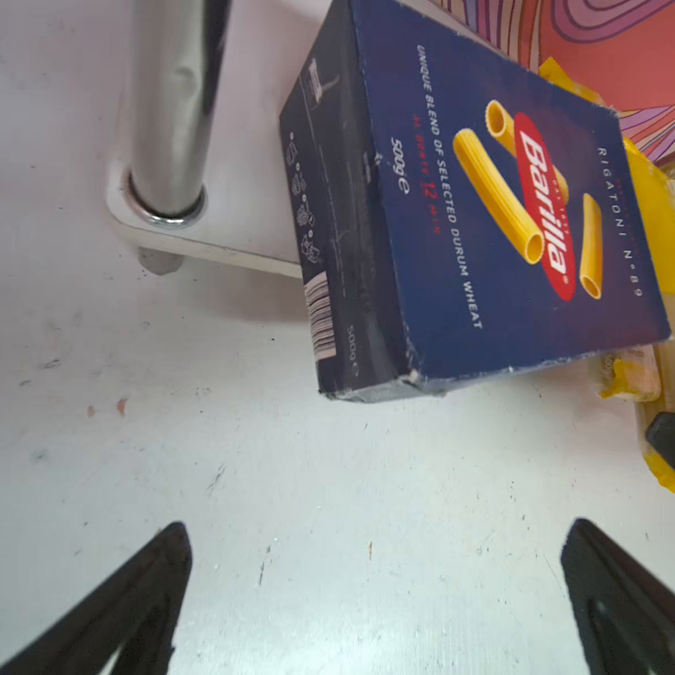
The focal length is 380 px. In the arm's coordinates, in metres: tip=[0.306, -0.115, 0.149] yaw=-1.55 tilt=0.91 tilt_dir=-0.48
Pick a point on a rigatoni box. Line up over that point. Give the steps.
Rigatoni box: pixel (478, 265)
Where the gripper would land: (238, 499)
Gap right in the picture ≈ 0.047 m
Gap up in the picture ≈ 0.085 m
Picture right, in the arm's axes = (cos(yaw), sin(yaw)) = (cos(-1.55), sin(-1.55)) = (0.021, -1.000)
Picture up, in the arm's axes = (-sin(yaw), cos(yaw)) = (1.000, 0.021)
Move = gap right · picture right + gap up · picture up = 0.047 · (0.021, -1.000) + 0.085 · (1.000, 0.021) = (0.086, -0.045) m
Goal = tip + move = (0.306, -0.115) + (0.086, -0.045) = (0.392, -0.160) m
Distance to move = √(0.086² + (-0.045)²) = 0.097 m
Lined up already (within 0.02 m)? 0.097 ≥ 0.02, so no
